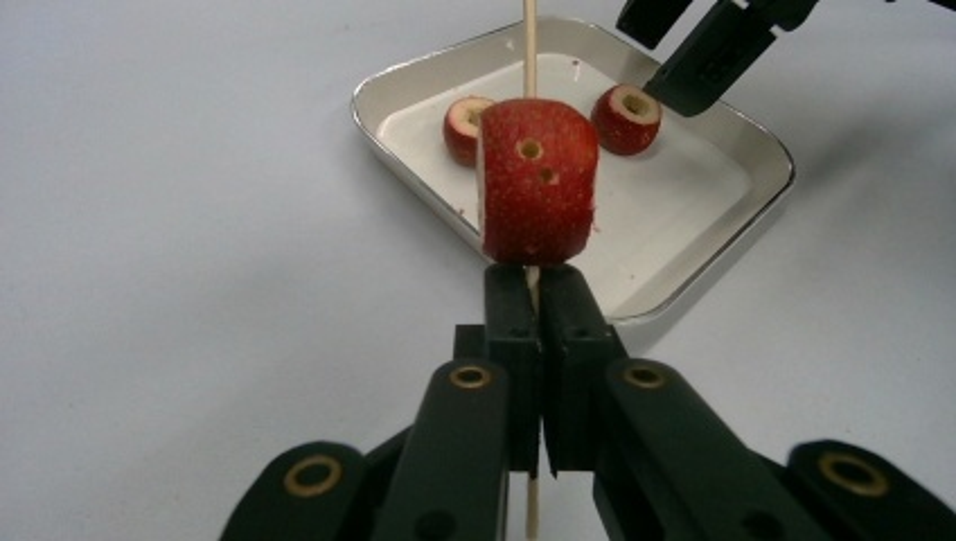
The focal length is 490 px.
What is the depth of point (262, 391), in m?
0.142
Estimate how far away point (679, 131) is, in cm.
23.9
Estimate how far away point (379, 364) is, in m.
0.151
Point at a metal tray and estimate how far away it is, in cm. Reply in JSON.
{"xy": [686, 197], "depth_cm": 21.2}
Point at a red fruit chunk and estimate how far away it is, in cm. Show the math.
Position in the image: (540, 152)
Endpoints: (538, 100), (538, 264)
Apparent size = 264 - 100 = 164 px
Actual size ≈ 3.0 cm
Distance = focal length · actual size / apparent size = 490 · 3.0 / 164 = 9.0 cm
